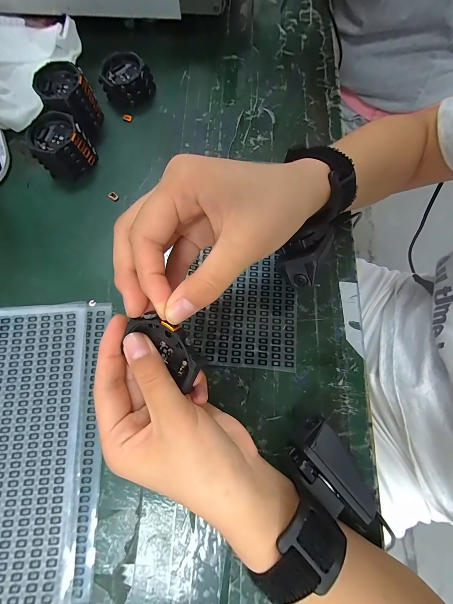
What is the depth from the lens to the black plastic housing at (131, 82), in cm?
30.7
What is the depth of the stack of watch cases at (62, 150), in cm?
27.6
